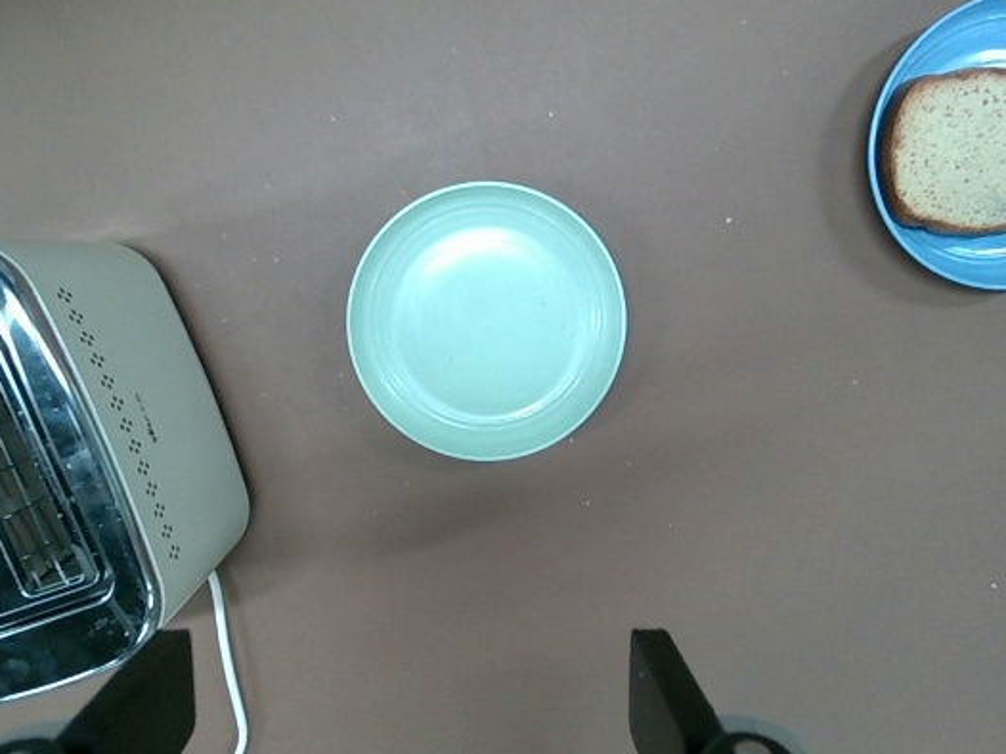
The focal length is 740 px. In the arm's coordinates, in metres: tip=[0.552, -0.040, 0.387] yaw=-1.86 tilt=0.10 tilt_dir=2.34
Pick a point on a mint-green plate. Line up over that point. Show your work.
Mint-green plate: at (486, 297)
Spot straight below the gripper: (474, 355)
Error right in the picture ≈ 0.010 m
Error up in the picture ≈ 0.043 m
Picture right, in the arm's axes = (cos(yaw), sin(yaw)) = (cos(-1.86), sin(-1.86)) = (-0.285, -0.958)
Picture up, in the arm's axes = (-sin(yaw), cos(yaw)) = (0.958, -0.285)
Move = error right × picture right + error up × picture up = 0.010 × (-0.285, -0.958) + 0.043 × (0.958, -0.285) = (0.038, -0.022) m
Goal = tip + move = (0.552, -0.040) + (0.038, -0.022) = (0.590, -0.062) m
Distance to move = √(0.038² + (-0.022)²) = 0.044 m
Lined up already (within 0.02 m)? 0.044 ≥ 0.02, so no
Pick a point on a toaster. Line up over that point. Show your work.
Toaster: at (44, 364)
Spot straight below the gripper: (474, 355)
Error right in the picture ≈ -0.215 m
Error up in the picture ≈ 0.028 m
Picture right, in the arm's axes = (cos(yaw), sin(yaw)) = (cos(-1.86), sin(-1.86)) = (-0.285, -0.958)
Picture up, in the arm's axes = (-sin(yaw), cos(yaw)) = (0.958, -0.285)
Move = error right × picture right + error up × picture up = -0.215 × (-0.285, -0.958) + 0.028 × (0.958, -0.285) = (0.088, 0.198) m
Goal = tip + move = (0.552, -0.040) + (0.088, 0.198) = (0.640, 0.158) m
Distance to move = √(0.088² + 0.198²) = 0.217 m
Lined up already (within 0.02 m)? 0.217 ≥ 0.02, so no
